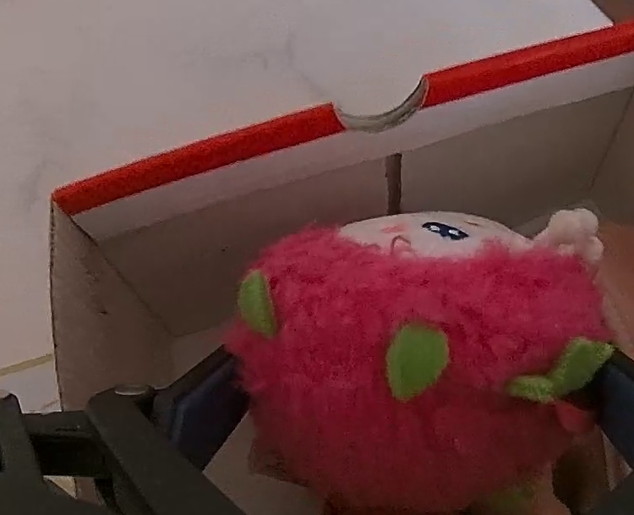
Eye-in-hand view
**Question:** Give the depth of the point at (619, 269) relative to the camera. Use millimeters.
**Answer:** 230 millimeters

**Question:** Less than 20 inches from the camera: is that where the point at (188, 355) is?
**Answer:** Yes

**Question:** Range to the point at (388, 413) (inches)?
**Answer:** 5.3 inches

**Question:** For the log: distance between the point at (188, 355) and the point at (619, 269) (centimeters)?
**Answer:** 18.1 centimeters

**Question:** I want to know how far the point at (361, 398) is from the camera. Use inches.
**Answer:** 5.3 inches

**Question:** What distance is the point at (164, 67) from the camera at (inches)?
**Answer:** 15.1 inches

